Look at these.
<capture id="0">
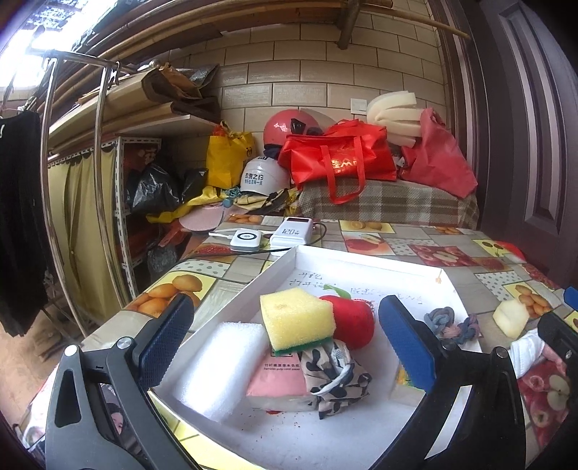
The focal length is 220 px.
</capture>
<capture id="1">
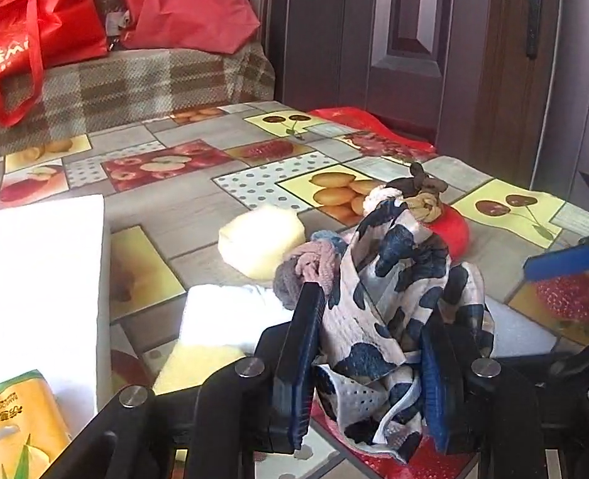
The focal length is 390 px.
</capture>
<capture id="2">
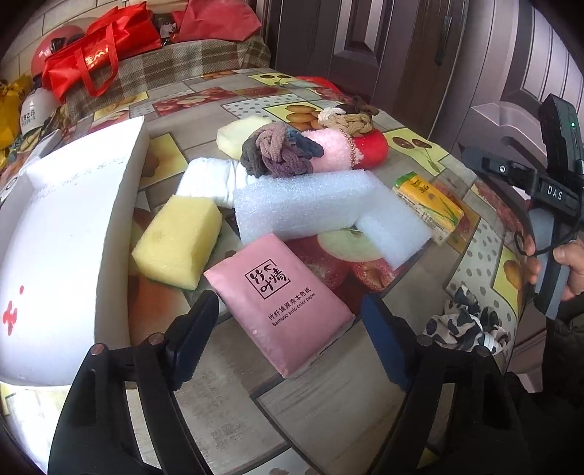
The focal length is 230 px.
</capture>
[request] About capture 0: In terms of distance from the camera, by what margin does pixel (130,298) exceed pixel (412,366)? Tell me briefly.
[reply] 78.4 cm more distance.
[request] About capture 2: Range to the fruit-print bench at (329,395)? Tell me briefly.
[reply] The camera is 10.3 cm from the fruit-print bench at (329,395).
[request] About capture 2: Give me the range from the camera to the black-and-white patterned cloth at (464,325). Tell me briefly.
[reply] Looks like 9.2 cm.
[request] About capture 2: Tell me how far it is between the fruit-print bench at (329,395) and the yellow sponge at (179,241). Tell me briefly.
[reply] I'd say 12.3 cm.
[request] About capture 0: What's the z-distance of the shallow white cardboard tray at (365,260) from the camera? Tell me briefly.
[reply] It's about 31.9 cm away.
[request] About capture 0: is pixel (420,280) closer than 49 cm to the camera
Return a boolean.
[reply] true
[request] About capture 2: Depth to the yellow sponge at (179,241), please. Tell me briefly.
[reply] About 12.0 cm from the camera.
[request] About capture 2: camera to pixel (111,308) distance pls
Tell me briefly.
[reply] The camera is 9.2 cm from pixel (111,308).
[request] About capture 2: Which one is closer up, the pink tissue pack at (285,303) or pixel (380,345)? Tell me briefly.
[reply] Pixel (380,345), it seems.
